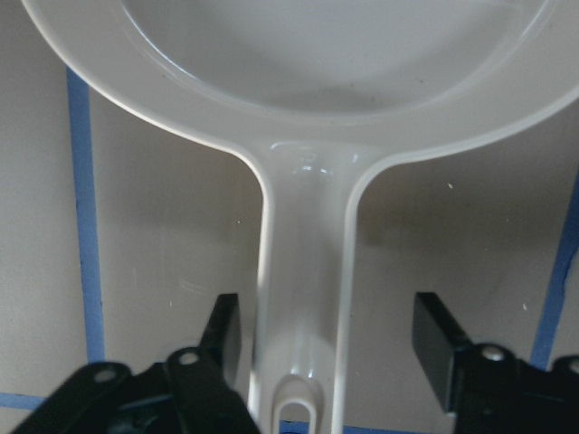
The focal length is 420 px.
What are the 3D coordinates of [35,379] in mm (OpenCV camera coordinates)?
(-143, 90, 231)

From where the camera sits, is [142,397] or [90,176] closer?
[142,397]

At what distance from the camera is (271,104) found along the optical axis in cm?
18.8

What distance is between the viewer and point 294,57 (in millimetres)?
183

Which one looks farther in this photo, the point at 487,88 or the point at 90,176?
the point at 90,176

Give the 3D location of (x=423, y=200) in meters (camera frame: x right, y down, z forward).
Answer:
(0.060, -0.007, 0.201)

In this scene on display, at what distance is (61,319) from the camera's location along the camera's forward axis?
0.221 m

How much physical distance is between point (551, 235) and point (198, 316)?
7.06 inches

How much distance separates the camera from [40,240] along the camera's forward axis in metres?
0.211

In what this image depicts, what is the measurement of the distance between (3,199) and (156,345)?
0.344 feet

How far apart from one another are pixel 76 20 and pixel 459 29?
0.497 ft

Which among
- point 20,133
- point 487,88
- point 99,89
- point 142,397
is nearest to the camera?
point 142,397

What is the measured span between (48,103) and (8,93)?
1.9 cm

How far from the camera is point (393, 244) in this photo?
8.15 inches

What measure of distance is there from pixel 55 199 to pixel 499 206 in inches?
8.42

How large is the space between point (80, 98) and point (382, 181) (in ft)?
0.472

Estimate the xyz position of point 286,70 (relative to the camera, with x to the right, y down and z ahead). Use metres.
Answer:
(-0.005, -0.063, 0.185)

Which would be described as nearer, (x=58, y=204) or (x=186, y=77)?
(x=186, y=77)

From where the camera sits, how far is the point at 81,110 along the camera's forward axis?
7.66 inches

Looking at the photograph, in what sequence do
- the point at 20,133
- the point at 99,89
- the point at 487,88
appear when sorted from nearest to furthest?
the point at 99,89
the point at 487,88
the point at 20,133

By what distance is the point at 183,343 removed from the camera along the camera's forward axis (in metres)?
0.222

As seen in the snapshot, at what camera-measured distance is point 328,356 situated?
0.154 metres

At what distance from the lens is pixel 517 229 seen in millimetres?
204
